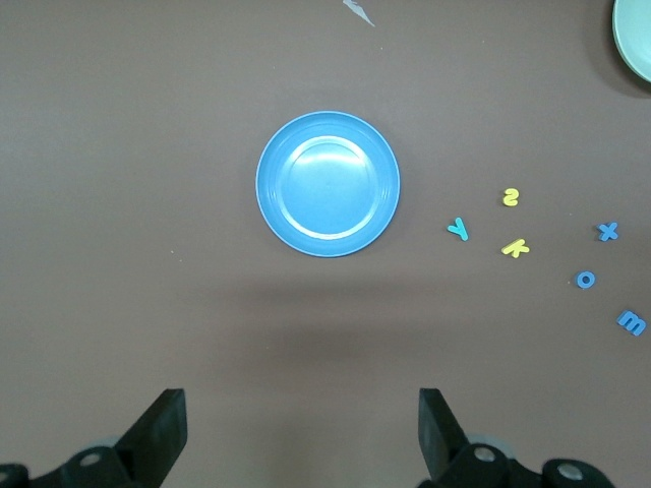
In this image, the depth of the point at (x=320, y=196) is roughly 55.8 centimeters.
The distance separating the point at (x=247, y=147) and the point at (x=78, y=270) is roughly 32.0 centimeters.
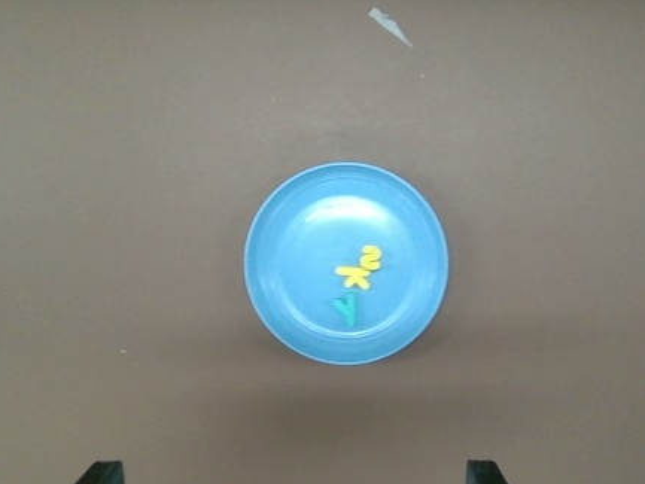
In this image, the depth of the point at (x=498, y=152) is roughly 57.3 centimeters.
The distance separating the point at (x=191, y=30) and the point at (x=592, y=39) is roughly 39.9 centimeters.
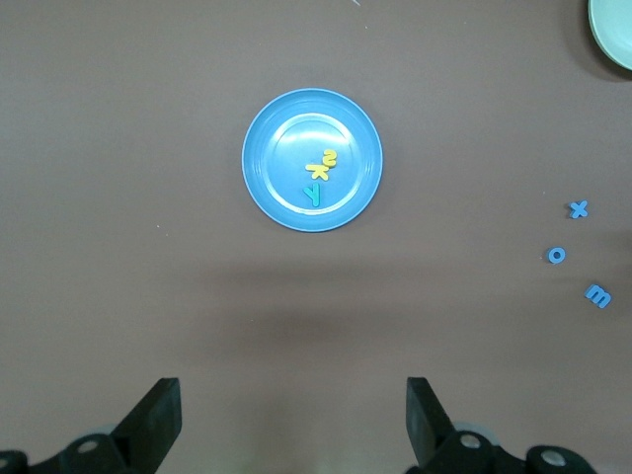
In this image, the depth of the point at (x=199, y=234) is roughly 57.8 centimeters.
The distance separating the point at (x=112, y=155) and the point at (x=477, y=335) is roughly 62.1 centimeters.
